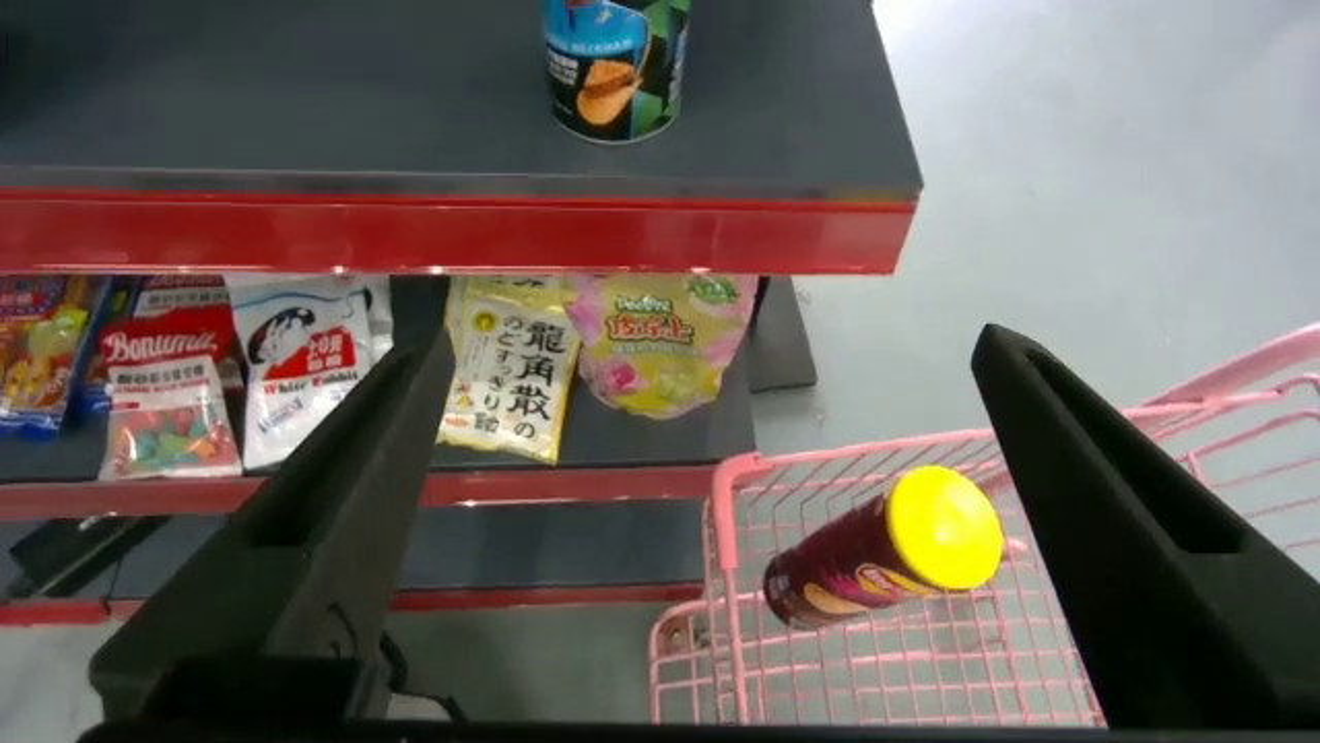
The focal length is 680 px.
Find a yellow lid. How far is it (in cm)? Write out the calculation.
Location: (945, 533)
Endpoints: (915, 469), (974, 587)
Span in the image = √((974 − 915)² + (587 − 469)²) = 132 px
True span ≈ 6.9 cm
Distance = focal length × true span / span in the image = 680 × 6.9 / 132 = 35.5 cm
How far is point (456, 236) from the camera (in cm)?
31.7
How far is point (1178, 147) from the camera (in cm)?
176.5
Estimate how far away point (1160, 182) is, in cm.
169.8
